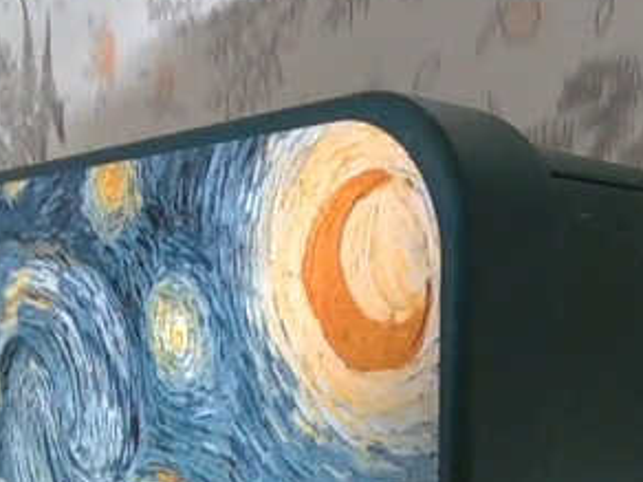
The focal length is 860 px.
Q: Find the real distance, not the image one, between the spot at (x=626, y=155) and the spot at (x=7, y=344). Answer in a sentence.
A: It's about 113mm.
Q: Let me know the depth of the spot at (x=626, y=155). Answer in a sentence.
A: It's 145mm away.
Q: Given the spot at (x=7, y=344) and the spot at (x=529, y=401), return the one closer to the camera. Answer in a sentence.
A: It's the spot at (x=529, y=401).
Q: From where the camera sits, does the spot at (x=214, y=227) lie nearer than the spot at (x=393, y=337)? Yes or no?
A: No.
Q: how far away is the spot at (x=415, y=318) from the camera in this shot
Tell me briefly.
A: Looks like 81mm.
